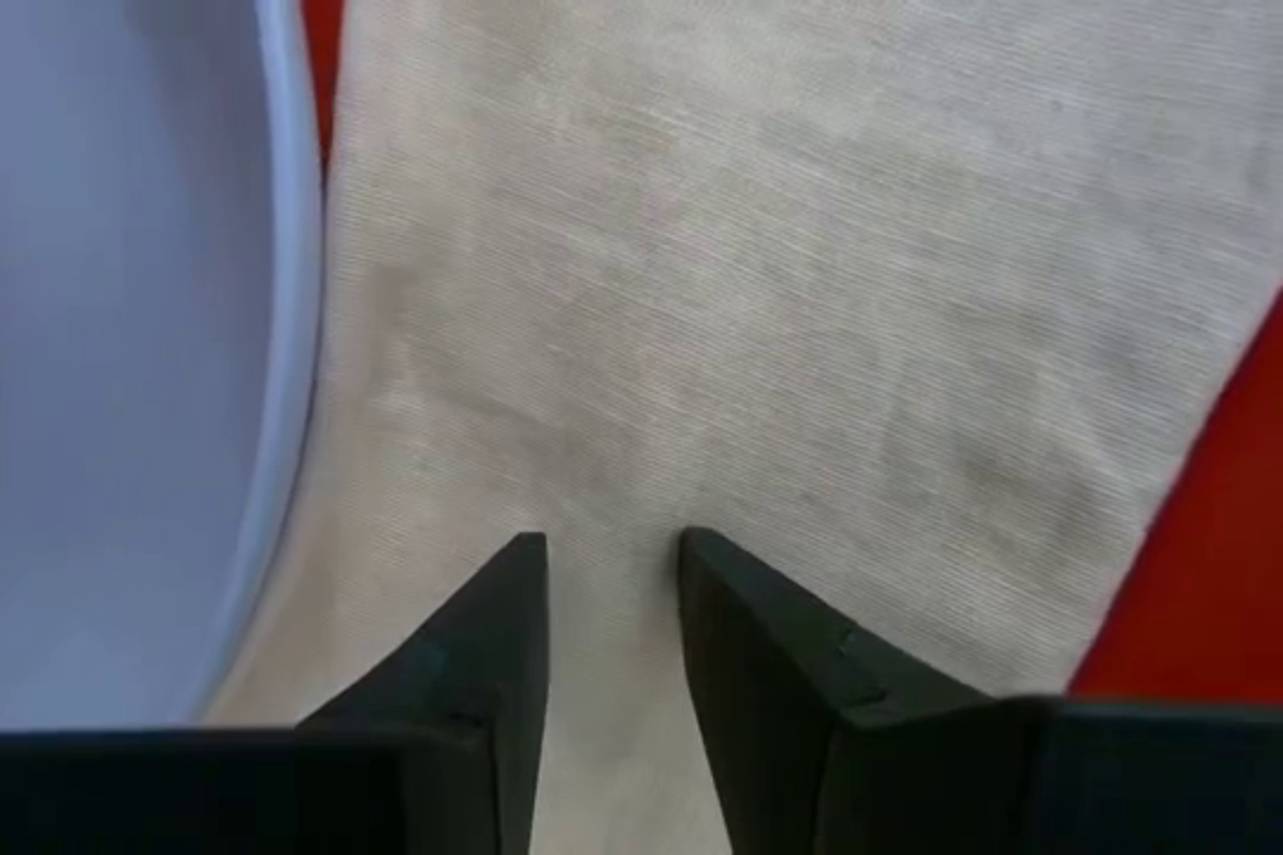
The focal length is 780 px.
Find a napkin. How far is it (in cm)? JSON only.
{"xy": [785, 312], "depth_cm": 10.5}
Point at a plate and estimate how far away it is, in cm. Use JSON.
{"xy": [98, 312], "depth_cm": 13.2}
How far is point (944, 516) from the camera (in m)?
0.10
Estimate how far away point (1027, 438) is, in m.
0.10
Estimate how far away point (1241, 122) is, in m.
0.09
